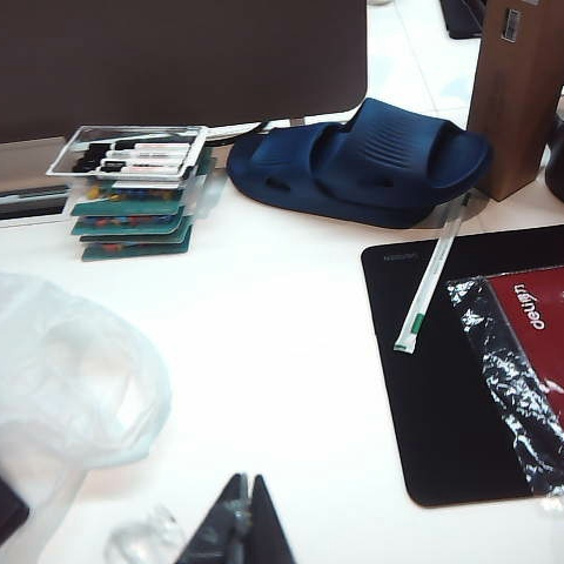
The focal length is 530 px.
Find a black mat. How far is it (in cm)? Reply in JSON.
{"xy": [449, 387], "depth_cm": 47.3}
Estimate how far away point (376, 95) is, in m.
0.81
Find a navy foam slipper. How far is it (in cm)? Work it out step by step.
Location: (366, 160)
Edge pixels: (348, 220), (370, 97)
Size in the image = sqrt((370 - 348)^2 + (220 - 97)^2) = 125 px
Real size: about 13.7 cm
Distance = focal length * real size / size in the image = 530 * 13.7 / 125 = 58.1 cm
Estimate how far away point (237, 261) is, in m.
0.61
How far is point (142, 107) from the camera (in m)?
0.73
